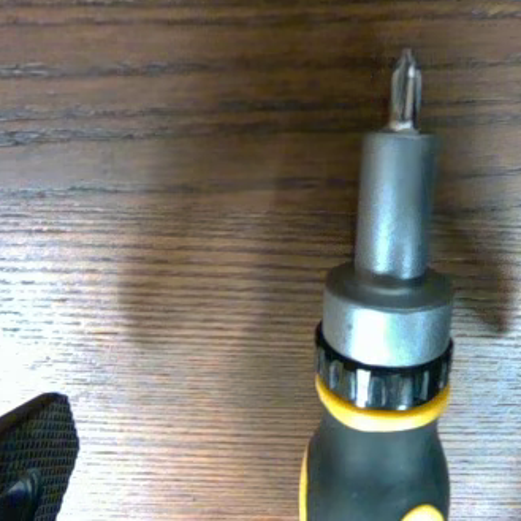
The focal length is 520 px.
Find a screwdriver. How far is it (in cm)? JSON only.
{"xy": [374, 479], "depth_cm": 8.9}
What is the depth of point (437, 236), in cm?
9.7
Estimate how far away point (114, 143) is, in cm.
9.0
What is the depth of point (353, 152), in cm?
9.0
